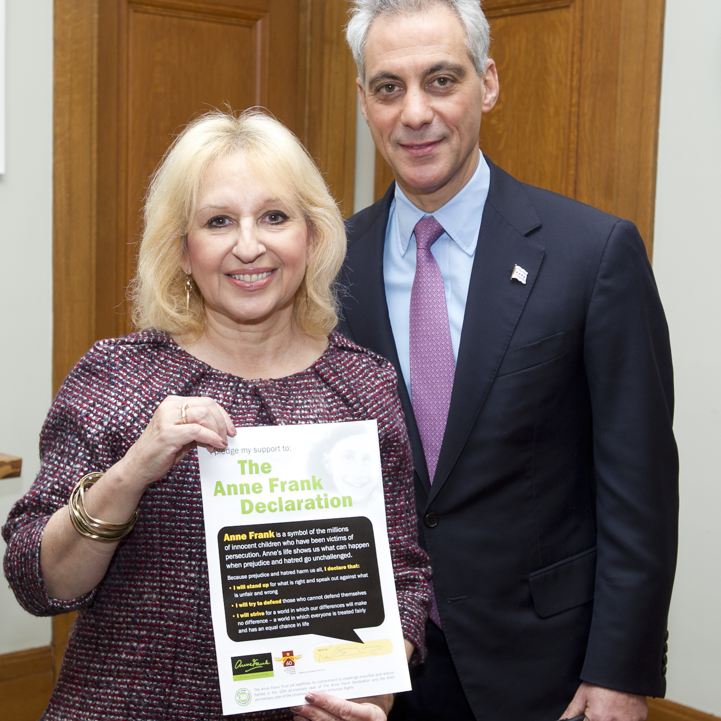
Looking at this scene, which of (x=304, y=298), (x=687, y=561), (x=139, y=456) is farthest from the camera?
(x=687, y=561)

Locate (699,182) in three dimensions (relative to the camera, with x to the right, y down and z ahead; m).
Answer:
(1.07, -0.56, 2.74)

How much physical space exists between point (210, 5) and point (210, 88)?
0.34 m

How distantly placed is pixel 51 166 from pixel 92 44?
0.48 m

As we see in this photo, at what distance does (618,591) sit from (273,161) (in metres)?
1.01

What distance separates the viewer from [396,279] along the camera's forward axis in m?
1.84

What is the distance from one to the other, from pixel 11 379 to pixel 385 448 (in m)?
2.14

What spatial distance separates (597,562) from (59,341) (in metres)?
2.27

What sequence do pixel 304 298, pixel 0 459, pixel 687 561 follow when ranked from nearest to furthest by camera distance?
pixel 304 298
pixel 0 459
pixel 687 561

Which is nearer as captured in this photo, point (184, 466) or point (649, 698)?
point (184, 466)

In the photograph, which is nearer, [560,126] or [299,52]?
[560,126]

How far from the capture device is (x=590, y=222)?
1.69 metres

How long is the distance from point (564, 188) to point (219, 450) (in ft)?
7.36

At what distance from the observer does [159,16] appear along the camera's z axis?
3551mm

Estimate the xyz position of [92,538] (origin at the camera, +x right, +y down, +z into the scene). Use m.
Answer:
(-0.37, 0.25, 1.21)

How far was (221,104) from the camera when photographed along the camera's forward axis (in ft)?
12.4

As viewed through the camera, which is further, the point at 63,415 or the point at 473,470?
the point at 473,470

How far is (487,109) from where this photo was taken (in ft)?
6.25

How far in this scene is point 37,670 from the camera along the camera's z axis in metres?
3.30

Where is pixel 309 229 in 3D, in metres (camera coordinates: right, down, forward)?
(-0.09, -0.23, 1.55)

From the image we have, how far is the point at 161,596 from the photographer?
131 centimetres

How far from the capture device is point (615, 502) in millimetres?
1645

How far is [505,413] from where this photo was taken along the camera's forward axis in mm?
1635
